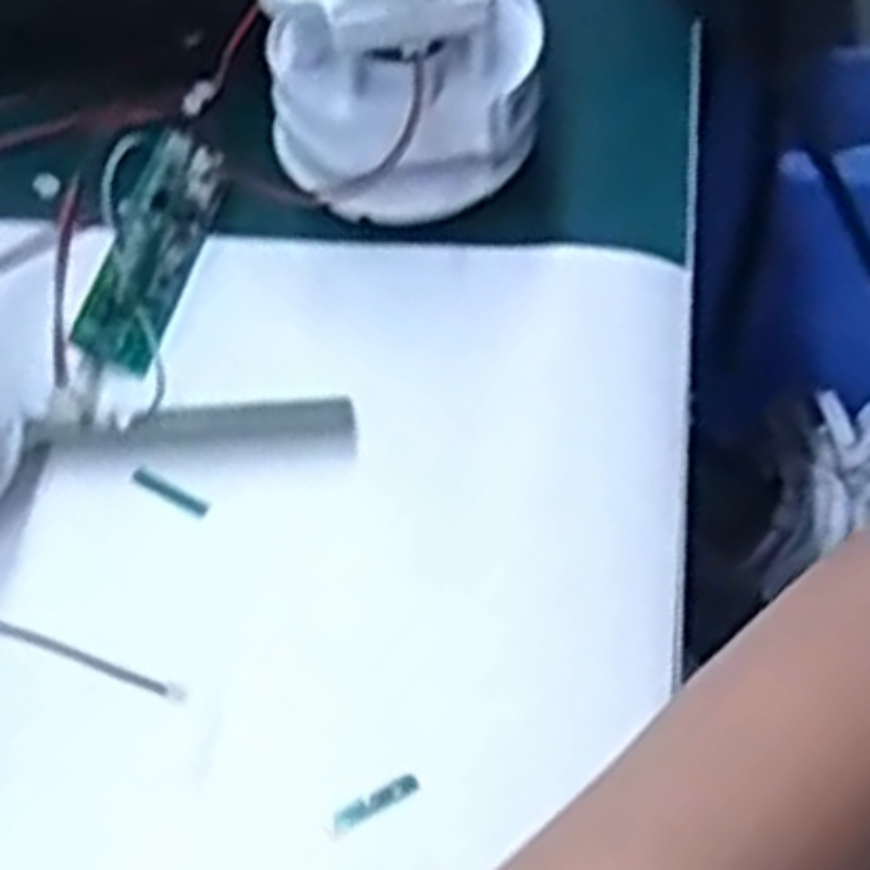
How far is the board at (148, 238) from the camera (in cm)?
40.0
